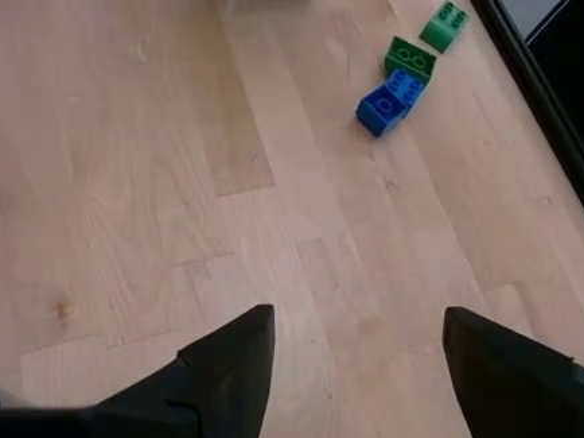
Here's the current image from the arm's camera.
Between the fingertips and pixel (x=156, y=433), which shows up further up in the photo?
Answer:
The fingertips
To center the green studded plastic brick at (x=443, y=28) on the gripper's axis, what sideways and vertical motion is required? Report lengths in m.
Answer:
right: 0.111, then up: 0.108
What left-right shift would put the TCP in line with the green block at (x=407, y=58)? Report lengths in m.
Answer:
right: 0.067
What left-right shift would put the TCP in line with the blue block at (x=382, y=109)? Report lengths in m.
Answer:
right: 0.040
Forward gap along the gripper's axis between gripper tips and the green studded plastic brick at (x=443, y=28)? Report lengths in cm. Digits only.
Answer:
40.2
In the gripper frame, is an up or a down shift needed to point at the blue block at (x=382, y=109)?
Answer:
up
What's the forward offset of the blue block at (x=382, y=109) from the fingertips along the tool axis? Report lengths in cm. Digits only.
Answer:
30.0
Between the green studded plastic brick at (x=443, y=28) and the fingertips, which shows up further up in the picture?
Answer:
The green studded plastic brick at (x=443, y=28)
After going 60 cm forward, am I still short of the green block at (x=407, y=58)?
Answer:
Nope
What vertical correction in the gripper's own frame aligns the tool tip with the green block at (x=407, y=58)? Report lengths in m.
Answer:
up: 0.078
